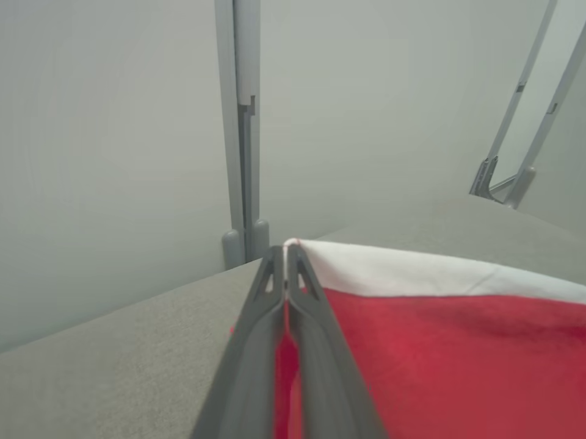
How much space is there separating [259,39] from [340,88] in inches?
8.08

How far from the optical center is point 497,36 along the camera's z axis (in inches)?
32.32

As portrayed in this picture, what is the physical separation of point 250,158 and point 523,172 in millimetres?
1009

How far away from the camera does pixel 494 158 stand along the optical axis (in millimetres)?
1129

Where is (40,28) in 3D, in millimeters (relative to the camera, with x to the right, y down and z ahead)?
(-296, -224, 341)

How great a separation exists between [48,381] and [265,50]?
0.527m

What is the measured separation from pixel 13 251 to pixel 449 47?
0.984 metres

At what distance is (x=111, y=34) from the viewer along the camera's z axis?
38.3 centimetres

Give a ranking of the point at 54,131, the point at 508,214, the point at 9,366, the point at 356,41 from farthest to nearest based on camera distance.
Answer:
the point at 356,41, the point at 508,214, the point at 54,131, the point at 9,366

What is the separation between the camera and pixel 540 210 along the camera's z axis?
1021 millimetres

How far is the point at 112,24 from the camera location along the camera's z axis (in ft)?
1.243

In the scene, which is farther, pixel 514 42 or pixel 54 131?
pixel 514 42

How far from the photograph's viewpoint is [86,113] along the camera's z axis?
40.5 cm

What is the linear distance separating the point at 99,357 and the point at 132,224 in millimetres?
307

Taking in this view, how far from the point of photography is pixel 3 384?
0.734 feet

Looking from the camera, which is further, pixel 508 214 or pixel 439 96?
pixel 439 96

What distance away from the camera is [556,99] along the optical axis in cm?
92.7

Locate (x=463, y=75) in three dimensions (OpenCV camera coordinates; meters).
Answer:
(0.465, -0.396, 0.824)

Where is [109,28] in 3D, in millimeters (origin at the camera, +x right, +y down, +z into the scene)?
(-234, -244, 380)

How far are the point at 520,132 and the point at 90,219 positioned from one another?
1.300m

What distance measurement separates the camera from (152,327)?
0.279 metres

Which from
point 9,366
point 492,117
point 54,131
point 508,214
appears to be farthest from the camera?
point 492,117

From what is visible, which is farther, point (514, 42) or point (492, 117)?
point (492, 117)
